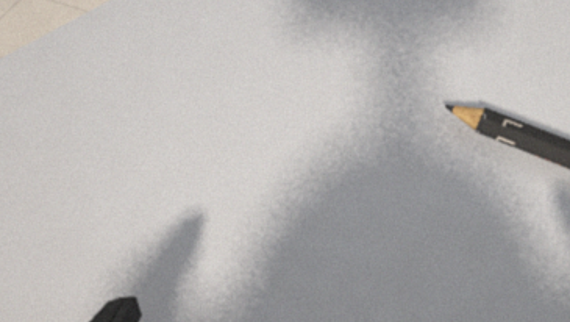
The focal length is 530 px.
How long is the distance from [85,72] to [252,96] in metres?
0.057

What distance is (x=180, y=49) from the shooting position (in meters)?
0.198

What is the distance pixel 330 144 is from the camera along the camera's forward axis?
171 millimetres

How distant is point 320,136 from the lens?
0.569ft

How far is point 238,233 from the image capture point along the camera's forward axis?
155mm

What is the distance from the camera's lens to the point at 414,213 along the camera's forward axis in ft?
0.510

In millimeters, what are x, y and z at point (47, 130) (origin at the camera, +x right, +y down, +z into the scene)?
(-73, -9, 180)

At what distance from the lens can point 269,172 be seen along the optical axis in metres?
0.167

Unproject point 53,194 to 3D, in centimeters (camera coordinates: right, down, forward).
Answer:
(-6.6, 1.0, 16.7)

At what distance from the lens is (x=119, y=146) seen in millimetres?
175

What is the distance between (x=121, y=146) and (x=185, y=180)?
0.024 metres

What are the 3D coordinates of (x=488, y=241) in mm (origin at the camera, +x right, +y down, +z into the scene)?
(59, 23, 148)

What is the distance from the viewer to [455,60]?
0.623ft

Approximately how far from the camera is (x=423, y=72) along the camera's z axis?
0.614ft
